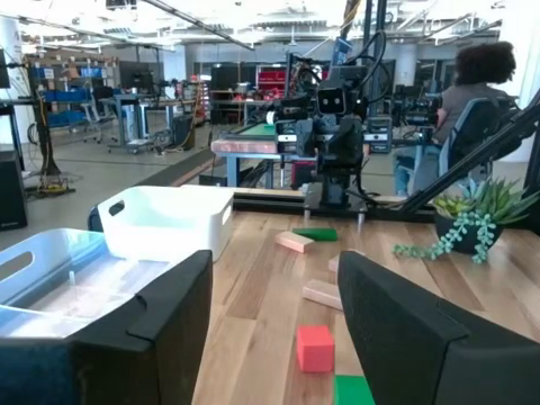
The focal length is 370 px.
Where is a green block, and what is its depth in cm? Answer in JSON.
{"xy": [352, 383], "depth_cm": 30.0}
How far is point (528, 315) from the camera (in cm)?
42.2
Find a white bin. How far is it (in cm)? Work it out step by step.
Location: (150, 232)
Opposite edges: (101, 221), (230, 223)
Size in the image = √((230 - 101)² + (223 - 221)²) = 129 px
Actual size ≈ 20.4 cm
Distance = focal length · actual size / size in the image = 370 · 20.4 / 129 = 58.5 cm
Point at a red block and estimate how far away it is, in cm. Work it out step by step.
Location: (315, 341)
Opposite edges: (315, 326), (315, 371)
Size in the image = 371 - 326 = 45 px
Actual size ≈ 4.1 cm
Distance = focal length · actual size / size in the image = 370 · 4.1 / 45 = 33.7 cm
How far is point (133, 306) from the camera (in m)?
0.069
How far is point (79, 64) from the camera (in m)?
4.605
